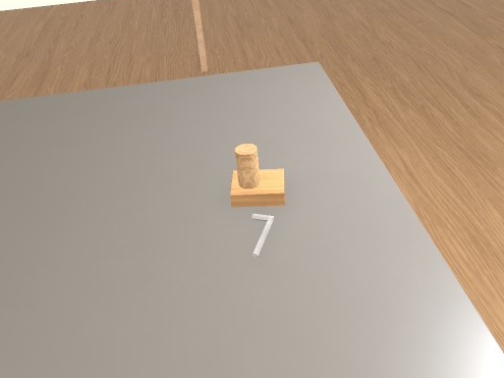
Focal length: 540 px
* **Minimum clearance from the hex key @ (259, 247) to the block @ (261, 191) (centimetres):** 2.6 cm
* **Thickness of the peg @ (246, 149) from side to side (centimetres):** 3.5 cm
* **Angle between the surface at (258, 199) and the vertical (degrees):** 2°
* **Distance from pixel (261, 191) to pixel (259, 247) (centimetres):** 11.4 cm
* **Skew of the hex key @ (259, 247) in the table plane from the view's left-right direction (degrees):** 73°
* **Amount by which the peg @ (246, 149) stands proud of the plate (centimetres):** 6.4 cm
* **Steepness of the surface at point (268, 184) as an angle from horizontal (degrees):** 0°
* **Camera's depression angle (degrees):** 35°
